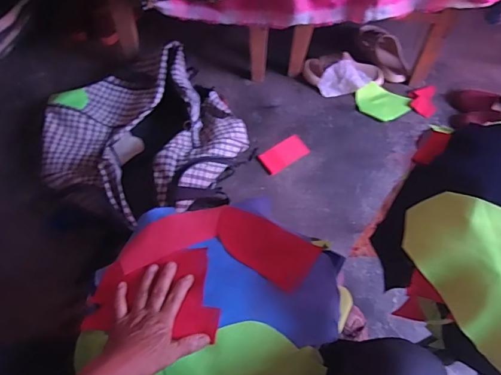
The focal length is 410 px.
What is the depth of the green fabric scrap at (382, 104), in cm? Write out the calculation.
Edge pixels: (356, 90), (406, 113)
Physical size ≈ 15.0 cm
Apparent size = √((406 − 356)² + (113 − 90)²) = 55 px
Distance from the camera = focal length × physical size / apparent size = 410 × 15.0 / 55 = 111.8 cm
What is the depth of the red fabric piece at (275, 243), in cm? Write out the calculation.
Edge pixels: (217, 222), (308, 272)
Physical size ≈ 15.1 cm
Apparent size = √((308 − 217)² + (272 − 222)²) = 104 px
Distance from the camera = focal length × physical size / apparent size = 410 × 15.1 / 104 = 59.5 cm
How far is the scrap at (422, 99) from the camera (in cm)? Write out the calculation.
Edge pixels: (425, 86), (425, 117)
Physical size ≈ 8.9 cm
Apparent size = 117 − 86 = 31 px
Distance from the camera = focal length × physical size / apparent size = 410 × 8.9 / 31 = 117.7 cm
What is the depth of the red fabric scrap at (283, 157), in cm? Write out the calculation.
Edge pixels: (264, 167), (303, 142)
Physical size ≈ 11.7 cm
Apparent size = √((303 − 264)² + (167 − 142)²) = 46 px
Distance from the camera = focal length × physical size / apparent size = 410 × 11.7 / 46 = 104.3 cm
